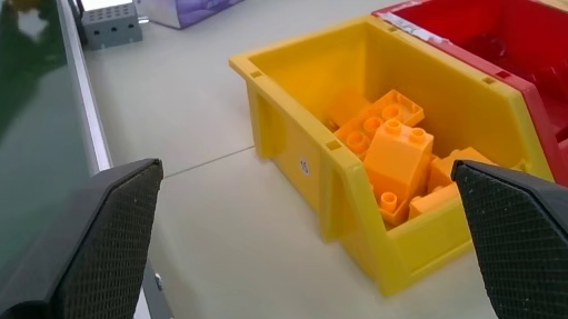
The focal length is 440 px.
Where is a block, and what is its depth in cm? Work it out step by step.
Pixel: (397, 158)
Endpoints: (387, 191), (410, 127)
Apparent size = √((410 − 387)² + (191 − 127)²) = 68 px
Physical size ≈ 4.1 cm
Depth = focal length × physical size ÷ apparent size = 440 × 4.1 ÷ 68 = 26.5 cm
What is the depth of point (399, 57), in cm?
30.5
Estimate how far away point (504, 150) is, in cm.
24.5
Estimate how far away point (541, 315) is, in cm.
7.1
